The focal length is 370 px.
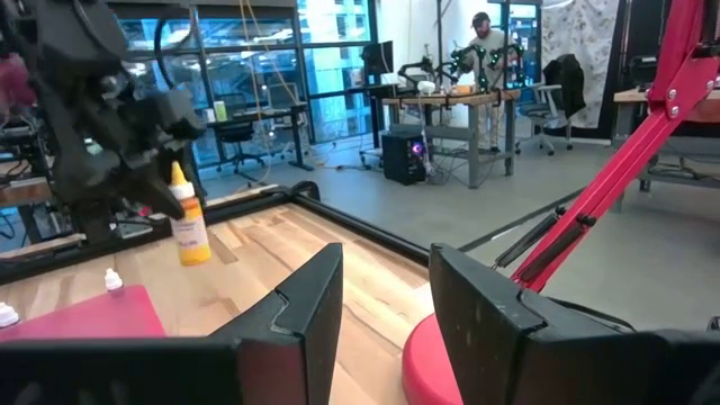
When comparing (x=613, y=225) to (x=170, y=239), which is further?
(x=613, y=225)

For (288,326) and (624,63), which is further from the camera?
(624,63)

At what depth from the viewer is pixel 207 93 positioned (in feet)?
13.406

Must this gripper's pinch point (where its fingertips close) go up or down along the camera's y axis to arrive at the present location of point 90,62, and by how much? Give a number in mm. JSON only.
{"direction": "up", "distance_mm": 142}

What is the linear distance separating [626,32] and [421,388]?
4628mm

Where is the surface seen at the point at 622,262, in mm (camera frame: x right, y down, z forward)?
(1390, 314, 1903)

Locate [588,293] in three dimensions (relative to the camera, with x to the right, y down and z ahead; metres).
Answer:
(1.077, 0.421, 1.692)

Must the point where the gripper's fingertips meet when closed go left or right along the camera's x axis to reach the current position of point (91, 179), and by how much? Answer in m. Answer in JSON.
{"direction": "left", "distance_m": 0.252}

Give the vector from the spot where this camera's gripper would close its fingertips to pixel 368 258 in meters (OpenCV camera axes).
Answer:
(0.004, 0.063, 0.433)

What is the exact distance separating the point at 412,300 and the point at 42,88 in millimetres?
427

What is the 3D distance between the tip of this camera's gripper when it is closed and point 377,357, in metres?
0.267

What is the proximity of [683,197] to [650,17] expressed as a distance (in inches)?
78.20

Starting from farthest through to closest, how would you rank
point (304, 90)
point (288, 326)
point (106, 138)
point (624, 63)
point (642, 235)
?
point (304, 90), point (624, 63), point (642, 235), point (106, 138), point (288, 326)

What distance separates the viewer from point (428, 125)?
3.661m

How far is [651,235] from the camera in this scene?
2.149 metres

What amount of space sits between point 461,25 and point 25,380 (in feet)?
13.182

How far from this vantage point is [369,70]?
161.48 inches

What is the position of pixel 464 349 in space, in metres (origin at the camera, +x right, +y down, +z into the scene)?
(0.026, 0.035, 0.088)

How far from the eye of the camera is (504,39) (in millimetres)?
3275

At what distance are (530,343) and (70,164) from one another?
39.0 cm

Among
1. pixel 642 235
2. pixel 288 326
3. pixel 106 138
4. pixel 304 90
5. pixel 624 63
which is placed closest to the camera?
pixel 288 326

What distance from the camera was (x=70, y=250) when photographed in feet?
2.119

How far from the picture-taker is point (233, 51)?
4.127 metres

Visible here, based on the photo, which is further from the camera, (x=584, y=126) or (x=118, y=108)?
(x=584, y=126)

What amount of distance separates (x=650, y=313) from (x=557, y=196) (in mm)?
1474

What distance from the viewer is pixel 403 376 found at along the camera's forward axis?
29.3cm

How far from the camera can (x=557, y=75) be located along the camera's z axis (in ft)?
12.738
